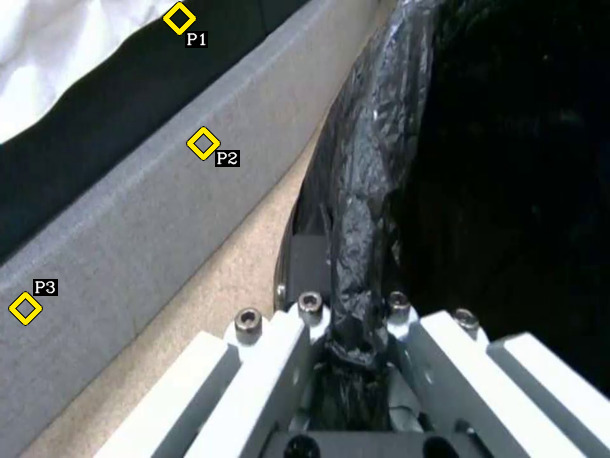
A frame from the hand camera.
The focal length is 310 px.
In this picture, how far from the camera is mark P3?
33.2 centimetres

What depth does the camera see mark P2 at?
44.5 centimetres

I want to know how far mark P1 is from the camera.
39.4 centimetres

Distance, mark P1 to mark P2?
12.2 centimetres

